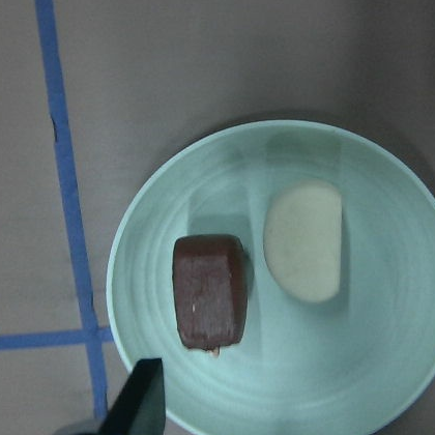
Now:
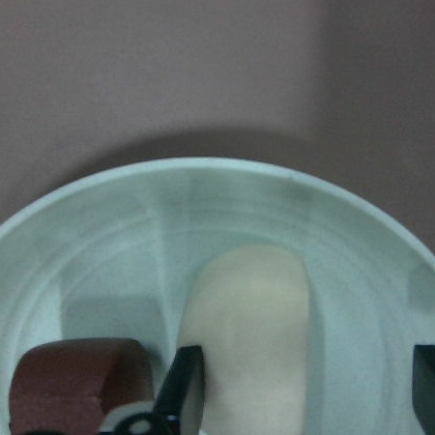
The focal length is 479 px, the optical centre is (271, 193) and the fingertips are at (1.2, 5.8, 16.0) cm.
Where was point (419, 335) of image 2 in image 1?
[413, 238]
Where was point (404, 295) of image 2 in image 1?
[403, 211]
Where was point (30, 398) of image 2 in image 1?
[185, 258]
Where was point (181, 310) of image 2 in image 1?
[262, 222]
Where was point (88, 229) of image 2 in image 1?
[209, 169]
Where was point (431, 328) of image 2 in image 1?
[420, 232]
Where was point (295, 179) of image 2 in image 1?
[336, 132]
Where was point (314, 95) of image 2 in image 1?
[347, 86]
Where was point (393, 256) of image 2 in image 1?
[395, 183]
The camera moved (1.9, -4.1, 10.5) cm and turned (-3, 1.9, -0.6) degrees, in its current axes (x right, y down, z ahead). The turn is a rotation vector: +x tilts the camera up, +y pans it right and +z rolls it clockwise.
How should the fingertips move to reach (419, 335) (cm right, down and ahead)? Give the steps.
In image 1: (413, 238)
Lens distortion: small
Without the rotation = (413, 238) rotated by (3, -1.9, 0.6) degrees = (395, 214)
Disparity in y = 214 − 335 = -121 px
Pixels from centre = 214 − 193 = 21 px
Depth = (focal length × move down − pixels from centre × move ahead) ÷ disparity = (479 × (-4.1) − 21 × 10.5) ÷ (-121) = (-1963.9 − 220.5) ÷ (-121) = -2184.4 ÷ (-121) = 18.1 cm
Right of the camera = (x − centre x) × depth ÷ focal length = (419 − 271) × 18.1 ÷ 479 = 5.6 cm
Down from the camera = (y − centre y) × depth ÷ focal length = (335 − 193) × 18.1 ÷ 479 = 5.4 cm
Offset = (right, down, depth) − fingertips = (5.6, 5.4, 18.1) − (1.2, 5.8, 16.0) = (4.4, -0.4, 2.1) cm
If I closed now, would that point be between the fingertips? no
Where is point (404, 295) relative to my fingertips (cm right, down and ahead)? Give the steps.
In image 1: (403, 211)
Lens distortion: small
Without the rotation = (403, 211) rotated by (3, -1.9, 0.6) degrees = (386, 187)
Disparity in y = 187 − 295 = -108 px
Pixels from centre = 187 − 193 = -6 px
Depth = (focal length × move down − pixels from centre × move ahead) ÷ disparity = (479 × (-4.1) − (-6) × 10.5) ÷ (-108) = (-1963.9 − (-63)) ÷ (-108) = -1900.9 ÷ (-108) = 17.6 cm
Right of the camera = (x − centre x) × depth ÷ focal length = (404 − 271) × 17.6 ÷ 479 = 4.9 cm
Down from the camera = (y − centre y) × depth ÷ focal length = (295 − 193) × 17.6 ÷ 479 = 3.7 cm
Offset = (right, down, depth) − fingertips = (4.9, 3.7, 17.6) − (1.2, 5.8, 16.0) = (3.7, -2.1, 1.6) cm
If I closed now, would that point be between the fingertips? no
